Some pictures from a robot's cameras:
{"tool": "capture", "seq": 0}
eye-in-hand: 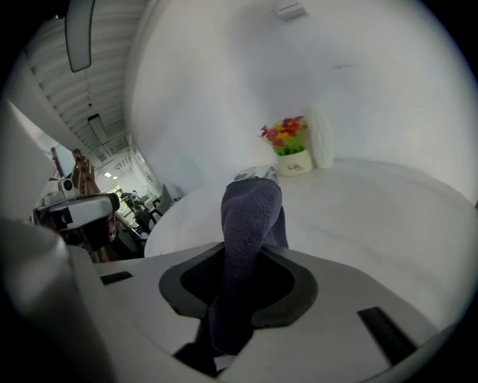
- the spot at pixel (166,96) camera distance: 0.617 m.
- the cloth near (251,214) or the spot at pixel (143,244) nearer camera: The cloth near (251,214).
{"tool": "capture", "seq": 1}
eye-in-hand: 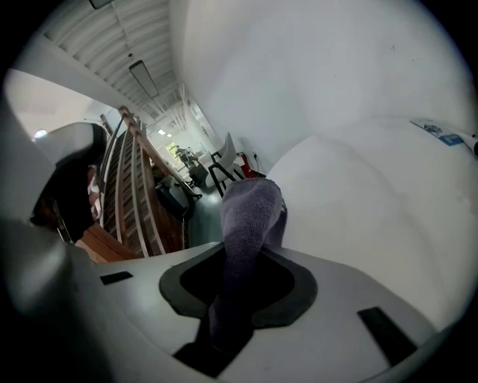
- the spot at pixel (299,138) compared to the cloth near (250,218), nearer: The cloth near (250,218).
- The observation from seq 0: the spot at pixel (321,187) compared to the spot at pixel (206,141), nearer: The spot at pixel (321,187).
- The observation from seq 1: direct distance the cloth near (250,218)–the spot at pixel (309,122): 0.662 m.
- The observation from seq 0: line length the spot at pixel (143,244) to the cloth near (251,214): 2.743 m.
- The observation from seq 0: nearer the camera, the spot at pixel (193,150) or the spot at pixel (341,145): The spot at pixel (341,145).
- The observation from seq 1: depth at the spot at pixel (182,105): 3.031 m.
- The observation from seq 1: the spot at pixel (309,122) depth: 0.502 m.
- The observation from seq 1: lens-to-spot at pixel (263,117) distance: 0.784 m.
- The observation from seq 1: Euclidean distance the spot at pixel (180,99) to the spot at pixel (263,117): 3.590 m.
